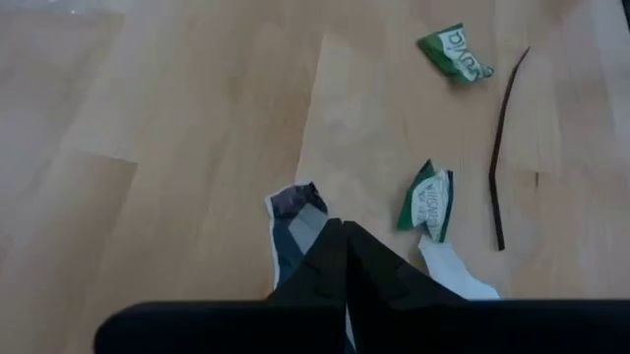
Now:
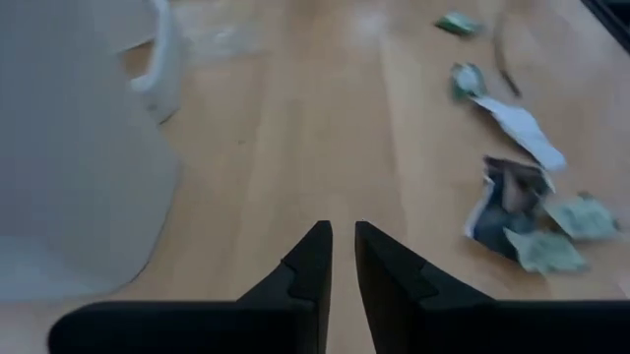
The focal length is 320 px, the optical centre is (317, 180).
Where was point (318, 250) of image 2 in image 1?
on the gripper
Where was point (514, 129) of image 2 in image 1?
hidden
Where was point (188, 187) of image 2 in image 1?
out of view
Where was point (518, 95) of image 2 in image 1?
[502, 245]
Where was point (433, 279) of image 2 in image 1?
on the gripper
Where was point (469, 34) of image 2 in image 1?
[466, 85]
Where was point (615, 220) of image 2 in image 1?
out of view
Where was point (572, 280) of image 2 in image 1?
out of view
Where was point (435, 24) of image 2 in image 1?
[420, 44]
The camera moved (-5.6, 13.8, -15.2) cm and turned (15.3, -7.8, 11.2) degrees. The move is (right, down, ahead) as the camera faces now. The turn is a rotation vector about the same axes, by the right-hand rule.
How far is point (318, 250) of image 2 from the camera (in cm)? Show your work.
In image 1: it moves with the camera, so can't triangulate
Depth: about 8.1 cm
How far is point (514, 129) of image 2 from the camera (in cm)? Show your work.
In image 1: hidden, so can't triangulate
Depth: about 27.5 cm
